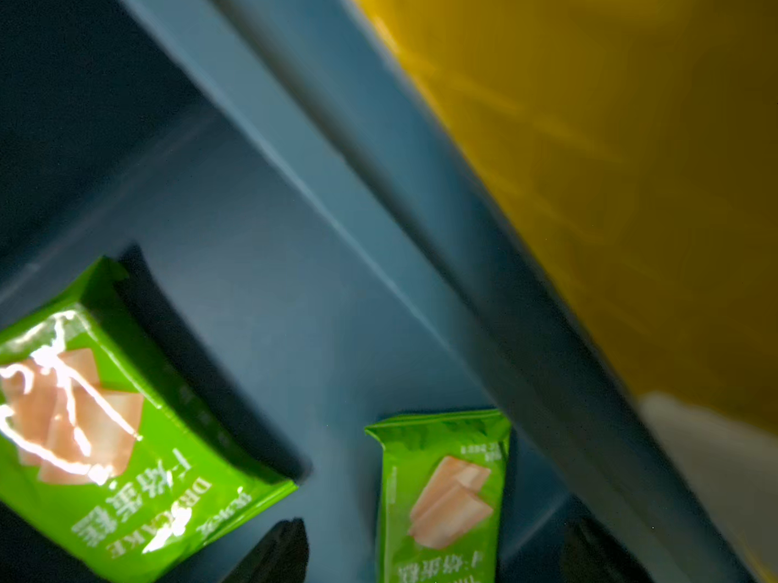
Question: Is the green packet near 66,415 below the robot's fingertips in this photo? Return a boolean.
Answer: False.

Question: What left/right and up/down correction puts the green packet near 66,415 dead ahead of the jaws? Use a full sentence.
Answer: To aim the arm at the green packet near 66,415, jog it 13.2 cm to the left and 0.4 cm up.

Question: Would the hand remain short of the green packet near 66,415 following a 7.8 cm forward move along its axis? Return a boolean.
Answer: false

